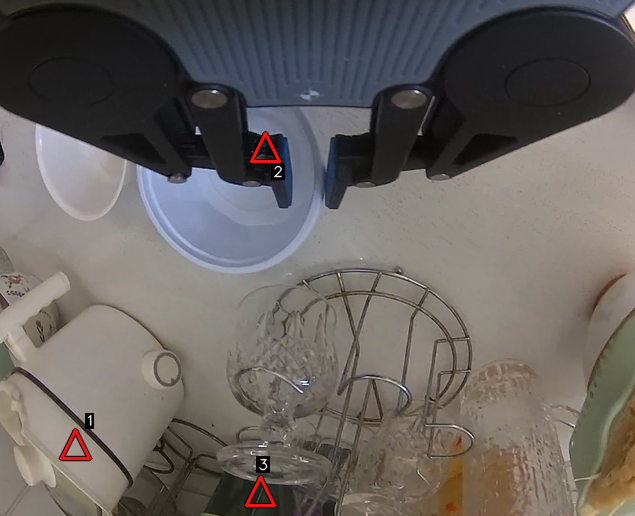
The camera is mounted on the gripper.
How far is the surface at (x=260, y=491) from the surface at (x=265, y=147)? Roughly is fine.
13 in

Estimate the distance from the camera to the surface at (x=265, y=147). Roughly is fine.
4 in

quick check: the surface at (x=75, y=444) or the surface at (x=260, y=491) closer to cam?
The surface at (x=75, y=444)

